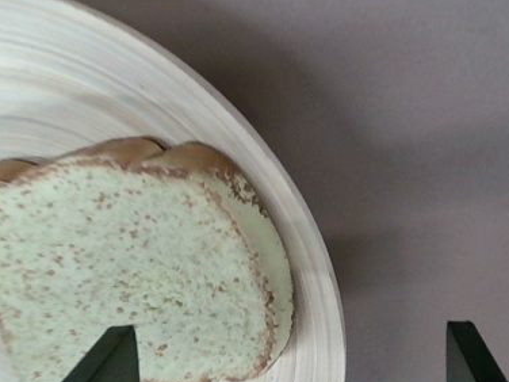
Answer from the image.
### Seen from the wrist camera, if the bread at column 136, row 233 were carried over to a box held by the gripper, which way would the bread at column 136, row 233 move, left or right?
right

### After mirroring the image top-to-bottom, is the plate at column 6, row 71 on the right or left side?
left

